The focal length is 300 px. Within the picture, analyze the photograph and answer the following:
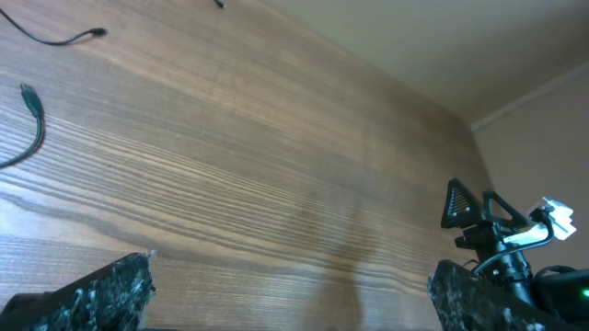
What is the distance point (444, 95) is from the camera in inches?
39.71

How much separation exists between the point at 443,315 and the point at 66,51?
54.0 centimetres

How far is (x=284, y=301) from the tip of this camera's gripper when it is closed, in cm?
37.1

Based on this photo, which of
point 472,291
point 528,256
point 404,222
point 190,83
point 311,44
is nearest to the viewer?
point 472,291

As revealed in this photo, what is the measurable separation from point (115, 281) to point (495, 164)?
1.173 metres

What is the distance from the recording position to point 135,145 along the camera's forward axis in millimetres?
415

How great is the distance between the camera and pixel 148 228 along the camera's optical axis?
0.377 metres

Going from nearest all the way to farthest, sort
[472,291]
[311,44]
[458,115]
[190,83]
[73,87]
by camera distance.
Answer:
[472,291] → [73,87] → [190,83] → [311,44] → [458,115]

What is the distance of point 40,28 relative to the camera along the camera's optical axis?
0.417m

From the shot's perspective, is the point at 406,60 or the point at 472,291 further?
the point at 406,60

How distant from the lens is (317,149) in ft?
1.996

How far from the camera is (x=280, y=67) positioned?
0.666 metres

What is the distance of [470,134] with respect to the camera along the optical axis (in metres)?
1.082

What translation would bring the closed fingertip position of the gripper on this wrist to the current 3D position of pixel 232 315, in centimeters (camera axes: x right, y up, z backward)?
(-8.0, -15.9, -28.8)

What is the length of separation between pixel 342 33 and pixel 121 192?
0.699 metres

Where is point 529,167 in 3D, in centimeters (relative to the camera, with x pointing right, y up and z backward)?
(72.1, -0.4, -90.8)

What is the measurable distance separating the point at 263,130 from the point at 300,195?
0.455 ft

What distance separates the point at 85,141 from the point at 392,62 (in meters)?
0.822

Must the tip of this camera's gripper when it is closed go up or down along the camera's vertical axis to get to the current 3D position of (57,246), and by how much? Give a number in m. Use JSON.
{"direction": "down", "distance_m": 0.054}

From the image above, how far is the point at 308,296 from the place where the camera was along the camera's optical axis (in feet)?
1.485

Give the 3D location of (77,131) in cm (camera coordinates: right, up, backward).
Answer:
(-28.1, 4.5, -38.2)

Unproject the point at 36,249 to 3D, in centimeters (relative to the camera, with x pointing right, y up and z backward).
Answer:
(-27.2, -8.8, -31.0)

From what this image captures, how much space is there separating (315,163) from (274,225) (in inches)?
6.55

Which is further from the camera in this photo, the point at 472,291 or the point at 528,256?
the point at 528,256

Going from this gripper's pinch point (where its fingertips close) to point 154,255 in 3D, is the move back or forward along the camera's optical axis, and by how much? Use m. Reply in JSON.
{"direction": "forward", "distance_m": 0.271}

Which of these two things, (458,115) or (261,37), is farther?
(458,115)

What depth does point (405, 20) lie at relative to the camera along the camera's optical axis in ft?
2.599
